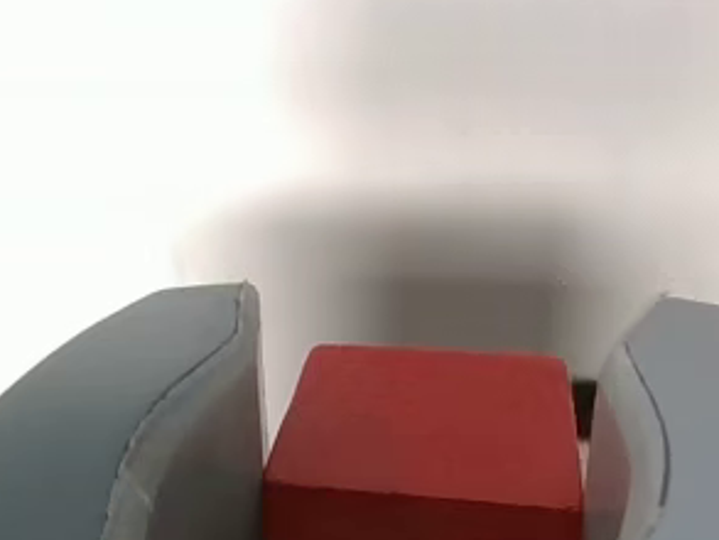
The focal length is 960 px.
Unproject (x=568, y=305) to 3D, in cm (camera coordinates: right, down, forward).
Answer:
(4.8, 0.9, 23.0)

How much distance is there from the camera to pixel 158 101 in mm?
211

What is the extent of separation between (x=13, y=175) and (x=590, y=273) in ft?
0.440

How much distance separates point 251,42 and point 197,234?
45mm

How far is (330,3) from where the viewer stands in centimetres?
20.4

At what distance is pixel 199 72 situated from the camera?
0.685 ft

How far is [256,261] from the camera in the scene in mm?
226

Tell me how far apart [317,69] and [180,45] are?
30 mm

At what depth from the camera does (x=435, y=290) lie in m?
0.229

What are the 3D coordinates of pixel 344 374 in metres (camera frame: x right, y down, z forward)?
(-0.002, 0.015, 0.140)

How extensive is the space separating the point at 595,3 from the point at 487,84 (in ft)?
0.083

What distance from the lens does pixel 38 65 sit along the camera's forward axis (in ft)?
0.683

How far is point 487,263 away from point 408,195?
0.025m

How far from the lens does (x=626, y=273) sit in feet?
0.743

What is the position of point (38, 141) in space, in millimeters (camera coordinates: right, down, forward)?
(-73, -29, 215)

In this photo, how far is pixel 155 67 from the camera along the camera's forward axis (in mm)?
208

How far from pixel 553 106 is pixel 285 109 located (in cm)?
5.6

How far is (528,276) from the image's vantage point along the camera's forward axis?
22.7 centimetres
